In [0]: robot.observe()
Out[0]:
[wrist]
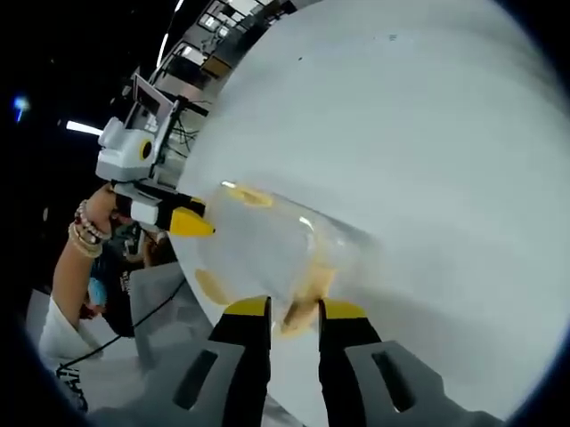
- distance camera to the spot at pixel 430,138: 136 mm
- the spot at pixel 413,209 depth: 140 mm
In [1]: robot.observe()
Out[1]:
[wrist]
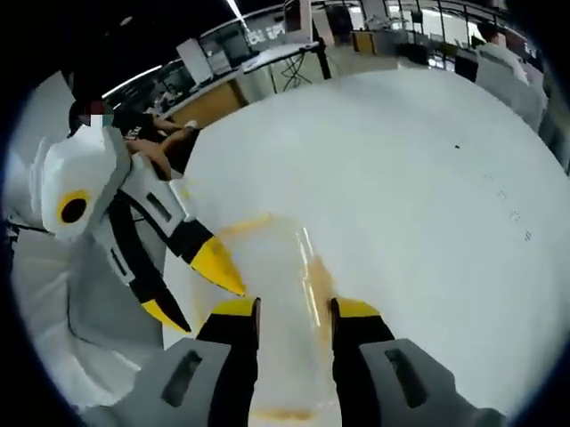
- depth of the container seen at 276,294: 204 mm
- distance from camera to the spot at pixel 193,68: 3016 mm
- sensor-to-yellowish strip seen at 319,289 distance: 194 mm
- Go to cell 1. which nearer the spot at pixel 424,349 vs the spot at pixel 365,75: the spot at pixel 424,349
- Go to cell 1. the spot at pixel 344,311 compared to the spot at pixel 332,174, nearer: the spot at pixel 344,311
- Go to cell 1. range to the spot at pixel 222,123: 543 mm
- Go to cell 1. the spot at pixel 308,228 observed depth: 240 mm
